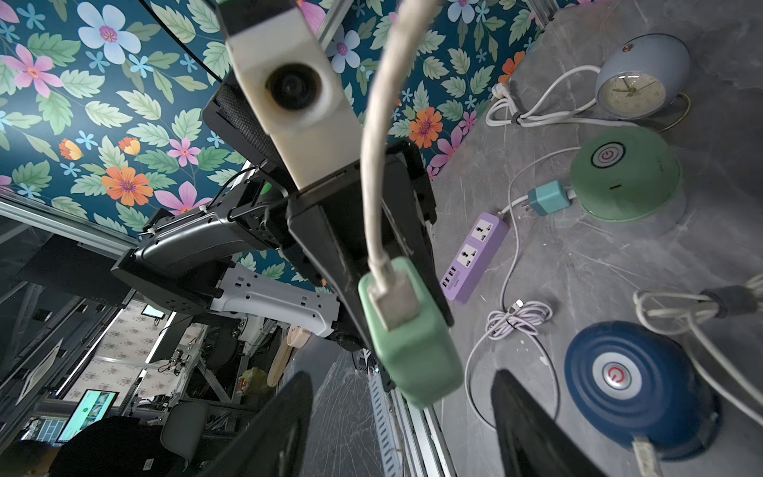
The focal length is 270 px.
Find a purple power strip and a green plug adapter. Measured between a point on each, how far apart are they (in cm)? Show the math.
Purple power strip: at (488, 232), depth: about 46.5 cm
Green plug adapter: at (417, 353), depth: about 8.5 cm
Gap in the image plane: about 16.2 cm
Depth gap = 46.5 - 8.5 = 38.0 cm
Straight-line distance = sqrt(gap in the image plane^2 + depth gap^2) = sqrt(16.2^2 + 38.0^2) = 41.3 cm
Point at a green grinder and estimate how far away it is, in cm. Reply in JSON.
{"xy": [626, 173], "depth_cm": 25.5}
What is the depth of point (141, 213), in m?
0.647
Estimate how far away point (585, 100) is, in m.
0.464
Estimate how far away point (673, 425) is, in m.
0.172
